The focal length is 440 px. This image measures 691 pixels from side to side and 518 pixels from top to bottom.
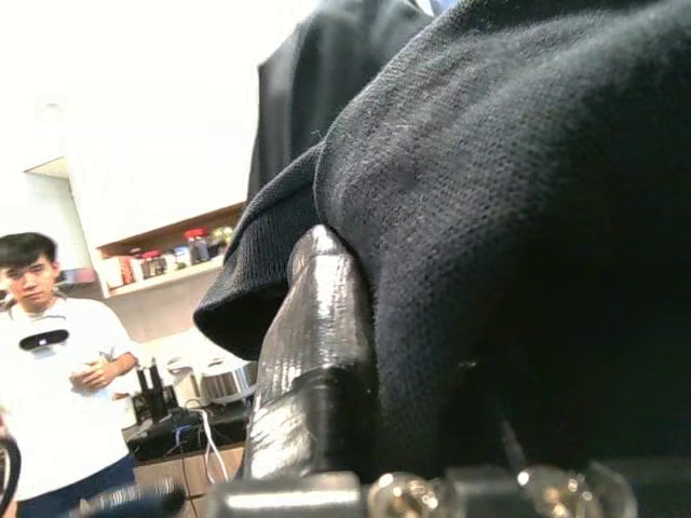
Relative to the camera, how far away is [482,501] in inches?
2.20

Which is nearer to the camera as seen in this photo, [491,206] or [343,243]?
[491,206]

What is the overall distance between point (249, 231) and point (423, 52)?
0.06 metres

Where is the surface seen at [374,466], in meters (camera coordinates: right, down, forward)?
(0.005, 0.035, 0.069)

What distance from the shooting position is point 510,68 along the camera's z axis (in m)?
0.06

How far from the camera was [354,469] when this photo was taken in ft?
0.22

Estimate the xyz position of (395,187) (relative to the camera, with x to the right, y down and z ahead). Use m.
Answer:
(0.007, -0.009, 0.063)

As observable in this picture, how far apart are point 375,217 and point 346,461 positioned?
0.122 ft

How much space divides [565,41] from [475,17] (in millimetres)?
19

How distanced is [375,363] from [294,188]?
5.4 cm

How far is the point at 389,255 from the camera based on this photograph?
6.1 cm

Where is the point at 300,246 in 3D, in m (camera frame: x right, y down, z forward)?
(-0.009, -0.001, 0.083)

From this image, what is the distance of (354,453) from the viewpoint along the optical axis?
6.7cm

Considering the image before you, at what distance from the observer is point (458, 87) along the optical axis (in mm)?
65

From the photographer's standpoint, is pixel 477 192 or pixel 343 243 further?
pixel 343 243

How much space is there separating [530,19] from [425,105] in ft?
0.08

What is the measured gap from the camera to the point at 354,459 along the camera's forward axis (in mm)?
67

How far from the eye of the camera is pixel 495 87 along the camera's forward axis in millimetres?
60

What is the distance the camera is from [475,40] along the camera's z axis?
0.237 feet
